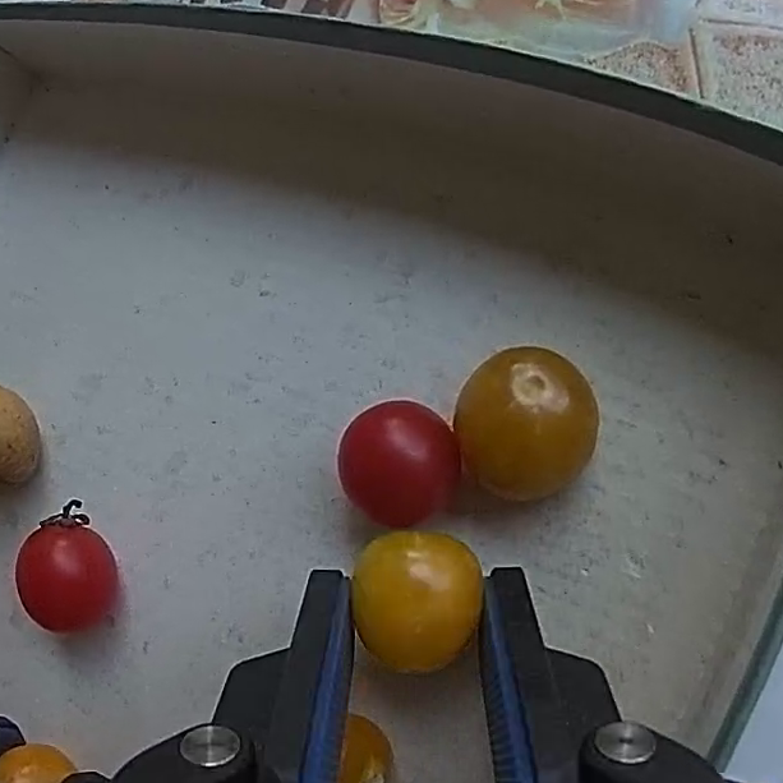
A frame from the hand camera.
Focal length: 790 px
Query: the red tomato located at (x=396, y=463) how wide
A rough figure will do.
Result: 0.02 m
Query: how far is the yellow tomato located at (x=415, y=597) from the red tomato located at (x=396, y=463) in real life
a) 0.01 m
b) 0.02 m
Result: b) 0.02 m
